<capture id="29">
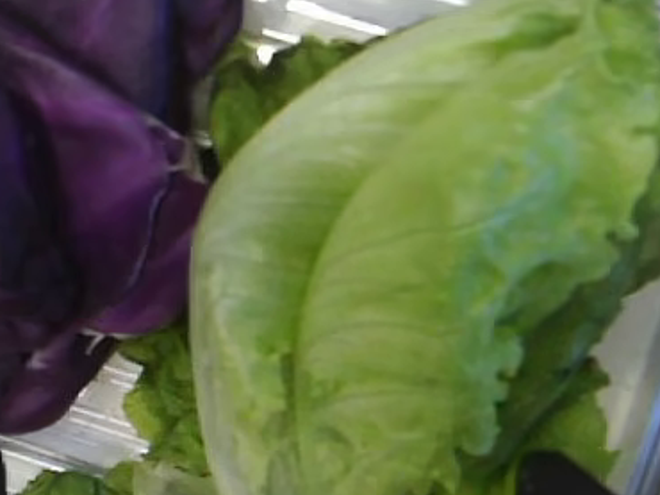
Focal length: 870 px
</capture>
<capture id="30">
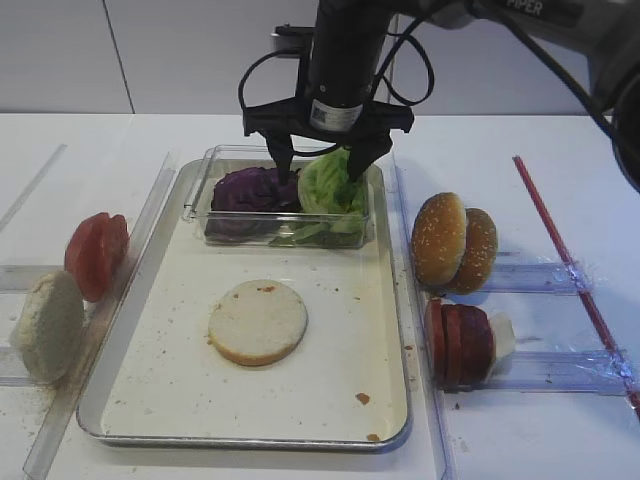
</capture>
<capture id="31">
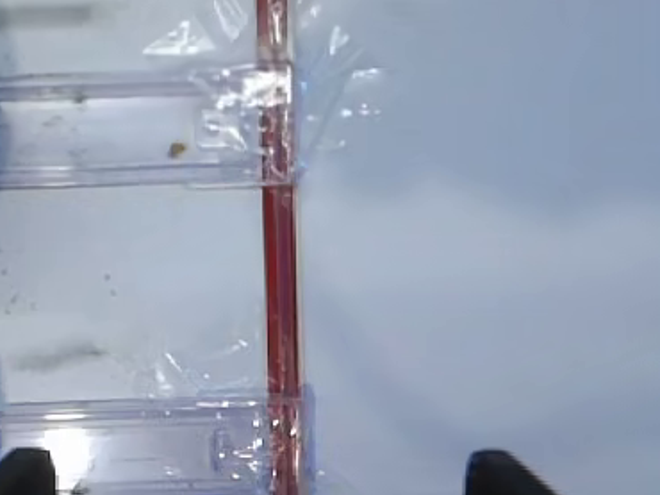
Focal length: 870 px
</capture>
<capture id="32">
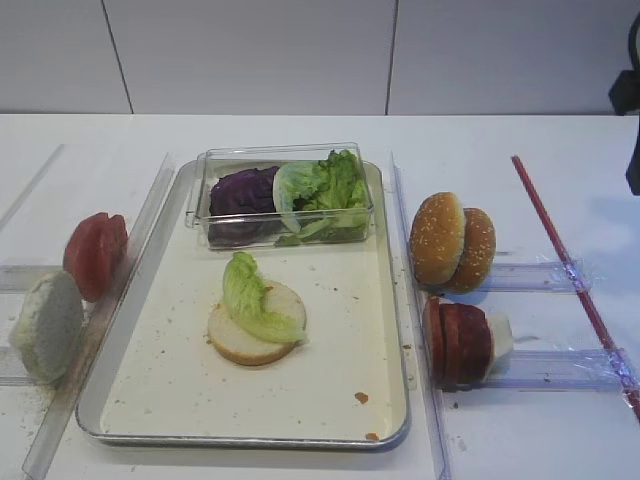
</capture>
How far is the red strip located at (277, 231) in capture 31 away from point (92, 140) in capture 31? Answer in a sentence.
I'd say 67 millimeters.
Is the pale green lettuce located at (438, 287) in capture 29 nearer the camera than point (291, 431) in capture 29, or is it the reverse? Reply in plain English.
The pale green lettuce located at (438, 287) in capture 29, it seems.
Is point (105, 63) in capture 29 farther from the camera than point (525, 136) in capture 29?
Yes
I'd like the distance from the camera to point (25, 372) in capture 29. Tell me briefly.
Approximately 166 millimeters.
